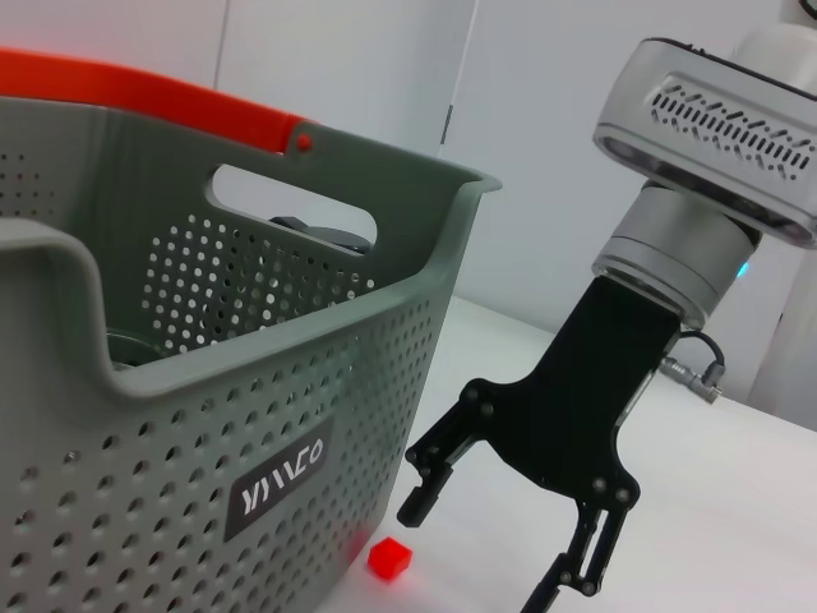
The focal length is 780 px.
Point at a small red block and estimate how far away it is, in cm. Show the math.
Location: (389, 558)
Edge pixels: (371, 548), (403, 569)
Apparent span = √((403 − 371)² + (569 − 548)²) = 38 px
True span ≈ 1.8 cm
Depth = focal length × true span / apparent span = 780 × 1.8 / 38 = 36.9 cm
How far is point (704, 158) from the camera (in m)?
0.265
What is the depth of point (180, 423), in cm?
18.9
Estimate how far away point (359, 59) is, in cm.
72.6
